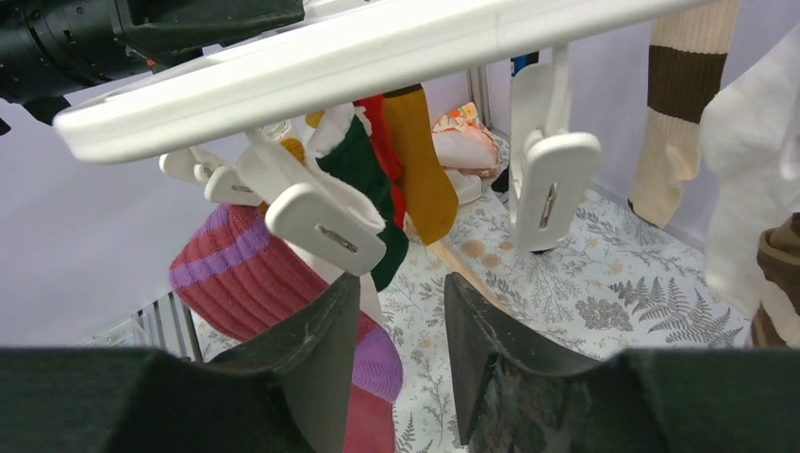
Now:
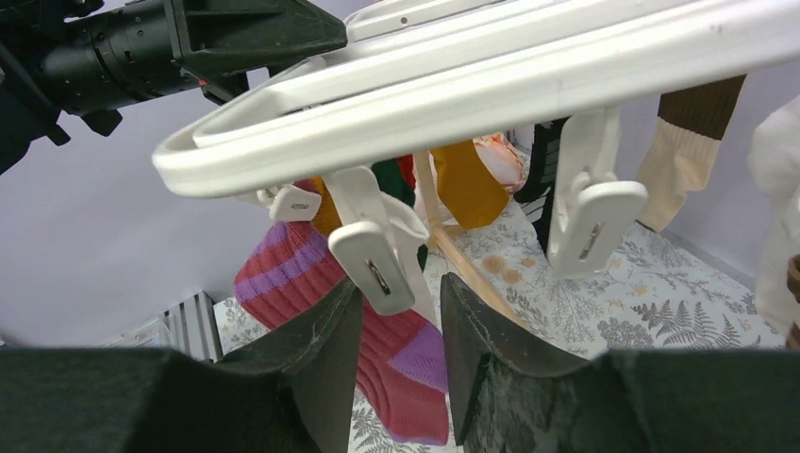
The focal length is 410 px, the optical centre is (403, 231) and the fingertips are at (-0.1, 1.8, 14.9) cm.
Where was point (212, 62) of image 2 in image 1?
[158, 38]
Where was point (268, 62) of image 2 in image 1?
[220, 38]
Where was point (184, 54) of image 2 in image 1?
[125, 29]
